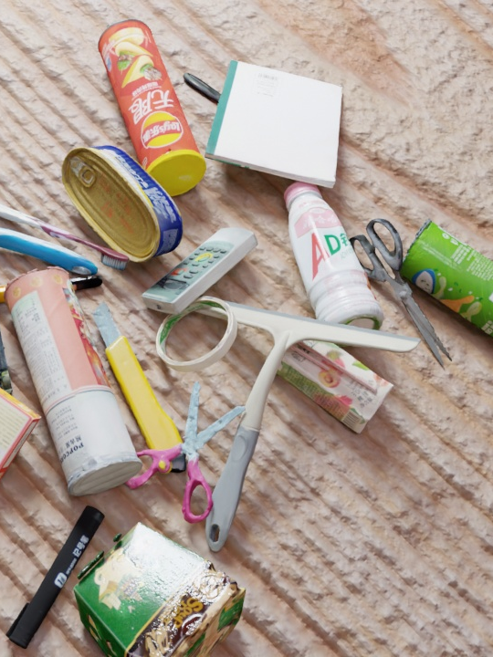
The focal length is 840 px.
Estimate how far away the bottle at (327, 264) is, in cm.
91.0
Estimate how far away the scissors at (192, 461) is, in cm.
77.7
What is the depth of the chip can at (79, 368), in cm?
79.4
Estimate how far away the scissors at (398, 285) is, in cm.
90.6
